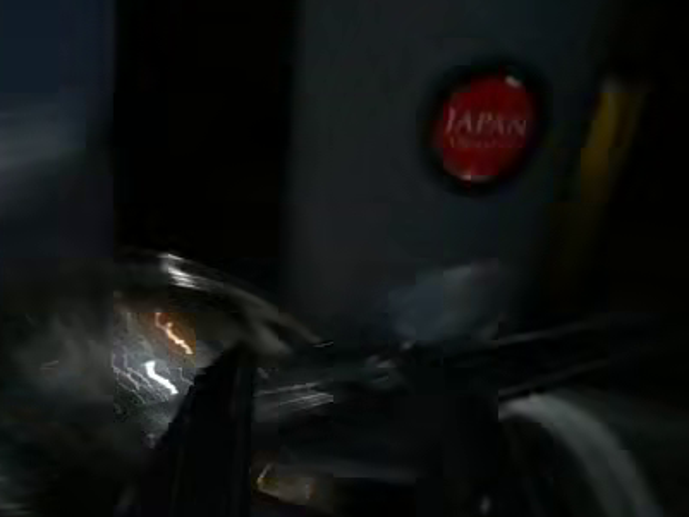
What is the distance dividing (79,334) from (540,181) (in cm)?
18.6

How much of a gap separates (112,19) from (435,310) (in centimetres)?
21.7

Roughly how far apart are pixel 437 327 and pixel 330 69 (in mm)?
113

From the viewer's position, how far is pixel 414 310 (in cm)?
28.6

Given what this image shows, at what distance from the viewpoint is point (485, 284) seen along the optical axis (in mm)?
288

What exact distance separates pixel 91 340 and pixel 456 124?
154 millimetres

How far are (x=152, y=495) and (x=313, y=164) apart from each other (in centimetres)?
20.9

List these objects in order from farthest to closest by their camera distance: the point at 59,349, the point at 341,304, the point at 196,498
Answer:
the point at 341,304
the point at 59,349
the point at 196,498

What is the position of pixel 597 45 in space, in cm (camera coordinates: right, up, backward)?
(9.2, 7.8, -26.3)

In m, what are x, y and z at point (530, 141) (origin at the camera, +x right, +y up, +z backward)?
(0.069, 0.043, -0.263)

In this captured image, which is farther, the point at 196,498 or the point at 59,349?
the point at 59,349

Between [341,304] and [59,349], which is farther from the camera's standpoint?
[341,304]

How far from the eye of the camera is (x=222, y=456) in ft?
0.260

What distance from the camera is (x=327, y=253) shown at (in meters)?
0.287

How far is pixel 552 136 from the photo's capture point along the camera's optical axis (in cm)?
26.7

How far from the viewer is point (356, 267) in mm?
283

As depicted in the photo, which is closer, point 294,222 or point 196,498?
point 196,498

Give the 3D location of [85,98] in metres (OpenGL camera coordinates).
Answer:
(-0.132, 0.081, -0.339)

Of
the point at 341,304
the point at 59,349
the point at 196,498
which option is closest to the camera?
the point at 196,498

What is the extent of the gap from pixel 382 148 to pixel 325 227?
43 millimetres

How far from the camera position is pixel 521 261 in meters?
0.294

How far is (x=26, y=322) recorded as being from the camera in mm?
239

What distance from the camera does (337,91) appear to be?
0.256m
